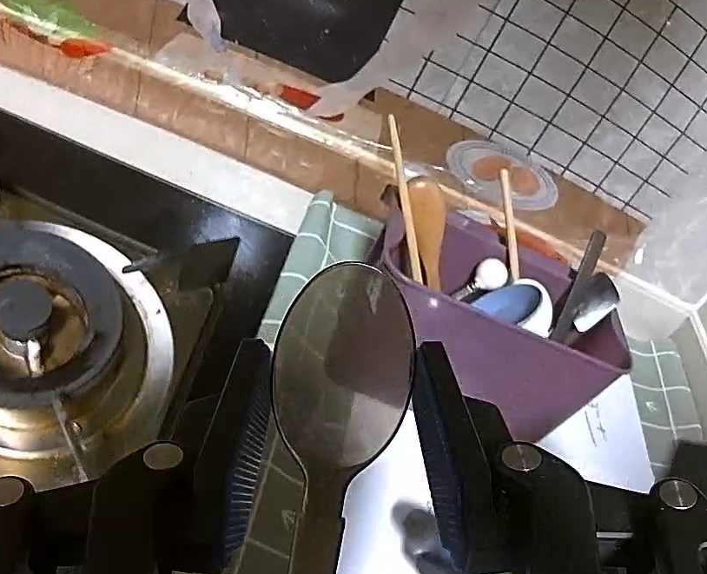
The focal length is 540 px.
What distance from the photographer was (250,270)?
384 mm

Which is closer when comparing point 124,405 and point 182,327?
point 124,405

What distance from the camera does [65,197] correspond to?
34.8cm

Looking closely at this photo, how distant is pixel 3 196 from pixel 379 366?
32.8 centimetres

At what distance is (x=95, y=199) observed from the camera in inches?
14.19

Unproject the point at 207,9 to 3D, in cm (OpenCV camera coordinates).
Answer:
(-12.2, -22.7, 38.7)

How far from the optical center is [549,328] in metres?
0.36

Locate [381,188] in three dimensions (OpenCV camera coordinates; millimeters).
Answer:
(26, -88, 475)

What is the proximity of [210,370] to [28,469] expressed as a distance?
0.414 feet

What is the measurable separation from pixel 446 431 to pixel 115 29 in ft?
1.51

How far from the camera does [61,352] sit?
25.4 cm

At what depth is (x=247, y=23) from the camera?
15.52 inches

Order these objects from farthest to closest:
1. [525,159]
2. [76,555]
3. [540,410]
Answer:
[525,159]
[540,410]
[76,555]

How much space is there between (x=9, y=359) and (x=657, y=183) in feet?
1.76

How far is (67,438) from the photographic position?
0.791 feet

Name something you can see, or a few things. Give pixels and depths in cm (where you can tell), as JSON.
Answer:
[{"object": "purple utensil holder", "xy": [520, 358], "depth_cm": 31.6}, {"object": "steel spoon", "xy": [342, 366]}]

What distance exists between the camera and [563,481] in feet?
0.24

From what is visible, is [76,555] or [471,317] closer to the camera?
[76,555]
